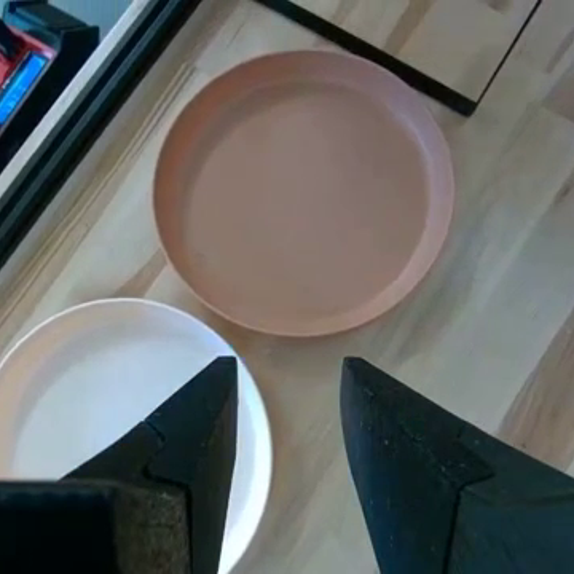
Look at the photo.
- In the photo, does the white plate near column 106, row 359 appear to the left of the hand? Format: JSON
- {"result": true}
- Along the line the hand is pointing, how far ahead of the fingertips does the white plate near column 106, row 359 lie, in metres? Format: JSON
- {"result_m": 0.205}
